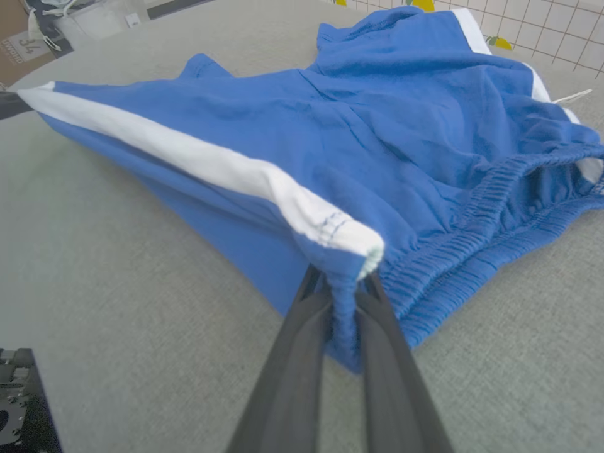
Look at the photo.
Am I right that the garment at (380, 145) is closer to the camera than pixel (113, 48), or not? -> yes
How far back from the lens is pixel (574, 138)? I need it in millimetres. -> About 163 mm.
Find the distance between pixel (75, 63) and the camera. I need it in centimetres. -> Looks like 42.9 cm.
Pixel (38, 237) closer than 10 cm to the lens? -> no
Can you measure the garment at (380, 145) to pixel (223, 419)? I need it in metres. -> ~0.173 m
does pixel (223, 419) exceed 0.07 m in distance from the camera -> yes
